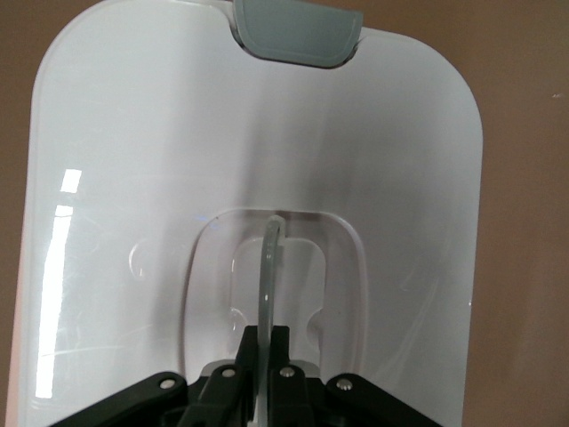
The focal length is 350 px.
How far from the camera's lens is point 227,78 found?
0.590ft

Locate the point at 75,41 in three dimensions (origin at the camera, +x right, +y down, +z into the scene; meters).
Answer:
(-0.103, -0.085, 0.165)

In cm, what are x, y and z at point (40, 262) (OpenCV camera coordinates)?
(-12.1, 2.2, 16.8)

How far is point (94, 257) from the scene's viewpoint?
17.4 centimetres

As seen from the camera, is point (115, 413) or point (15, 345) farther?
point (15, 345)

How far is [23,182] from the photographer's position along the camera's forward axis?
167 millimetres

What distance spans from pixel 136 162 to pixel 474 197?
197mm

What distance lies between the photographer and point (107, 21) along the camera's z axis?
0.17 meters

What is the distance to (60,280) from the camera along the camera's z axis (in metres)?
0.17

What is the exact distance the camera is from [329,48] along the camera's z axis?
0.19m

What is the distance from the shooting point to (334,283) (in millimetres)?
199

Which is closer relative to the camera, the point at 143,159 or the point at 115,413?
the point at 115,413

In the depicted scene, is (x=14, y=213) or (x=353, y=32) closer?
(x=14, y=213)

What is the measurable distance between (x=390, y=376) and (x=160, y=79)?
21.1 cm

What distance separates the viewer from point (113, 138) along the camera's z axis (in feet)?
0.56

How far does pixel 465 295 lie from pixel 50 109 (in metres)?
0.25

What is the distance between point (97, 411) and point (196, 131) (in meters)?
0.13

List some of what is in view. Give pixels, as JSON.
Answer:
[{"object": "clear handle", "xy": [269, 267]}]
